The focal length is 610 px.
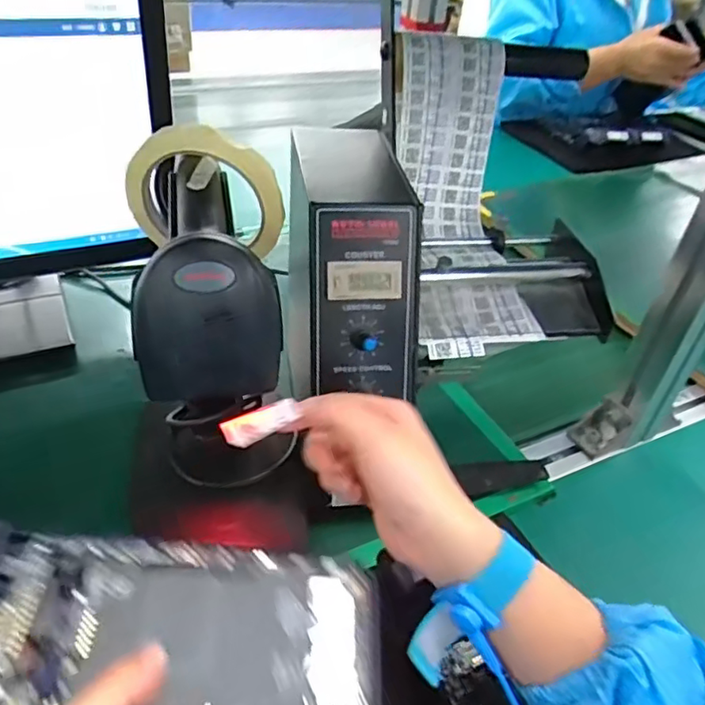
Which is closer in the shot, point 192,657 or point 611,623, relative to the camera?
point 192,657

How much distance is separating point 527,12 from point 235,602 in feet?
4.079

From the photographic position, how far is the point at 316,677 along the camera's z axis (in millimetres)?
248

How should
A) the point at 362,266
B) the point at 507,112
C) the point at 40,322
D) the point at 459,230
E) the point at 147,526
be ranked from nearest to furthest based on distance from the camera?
the point at 362,266, the point at 147,526, the point at 459,230, the point at 40,322, the point at 507,112

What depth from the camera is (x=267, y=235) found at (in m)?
0.396

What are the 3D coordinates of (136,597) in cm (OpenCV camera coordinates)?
(-9.1, 10.4, 25.6)

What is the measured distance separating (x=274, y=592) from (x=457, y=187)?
1.125 ft

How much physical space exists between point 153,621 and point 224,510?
196 millimetres

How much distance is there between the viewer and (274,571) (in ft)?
0.900

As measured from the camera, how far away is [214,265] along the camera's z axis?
279mm

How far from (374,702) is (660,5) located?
1.477 meters

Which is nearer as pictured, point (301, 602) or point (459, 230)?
point (301, 602)

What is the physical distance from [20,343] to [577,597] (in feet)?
1.842

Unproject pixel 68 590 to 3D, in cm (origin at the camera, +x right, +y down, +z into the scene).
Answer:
(-11.7, 9.8, 24.9)

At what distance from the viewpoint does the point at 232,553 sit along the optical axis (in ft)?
0.914

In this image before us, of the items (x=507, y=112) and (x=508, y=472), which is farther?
(x=507, y=112)

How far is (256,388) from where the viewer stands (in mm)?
304

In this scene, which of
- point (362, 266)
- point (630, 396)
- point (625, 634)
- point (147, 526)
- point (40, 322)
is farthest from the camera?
point (40, 322)

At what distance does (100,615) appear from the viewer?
0.811 feet

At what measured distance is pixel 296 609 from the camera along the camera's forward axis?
26.3cm

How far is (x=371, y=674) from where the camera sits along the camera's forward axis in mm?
254

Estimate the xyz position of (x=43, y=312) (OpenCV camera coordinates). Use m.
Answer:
(-0.325, -0.042, 0.639)

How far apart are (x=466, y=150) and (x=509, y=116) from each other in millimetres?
926
